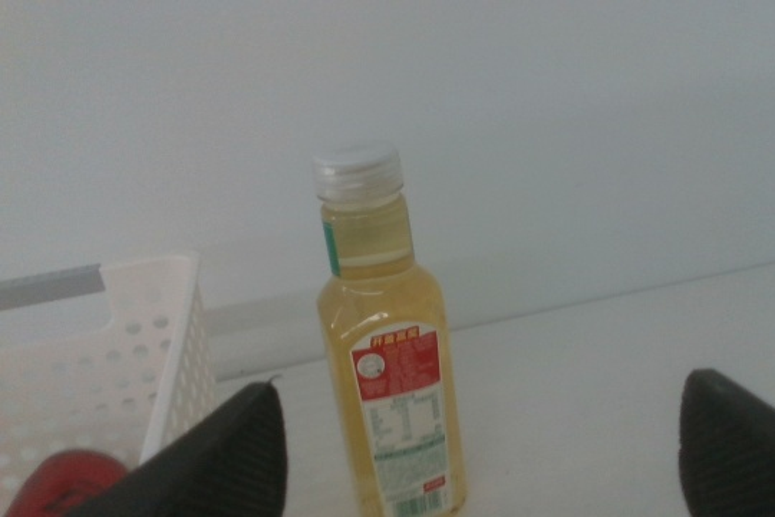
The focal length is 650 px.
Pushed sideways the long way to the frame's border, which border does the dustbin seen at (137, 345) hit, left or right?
right
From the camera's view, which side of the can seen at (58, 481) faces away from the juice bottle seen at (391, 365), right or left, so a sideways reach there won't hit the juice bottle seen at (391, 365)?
left
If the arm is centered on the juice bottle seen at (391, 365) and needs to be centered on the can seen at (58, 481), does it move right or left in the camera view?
left
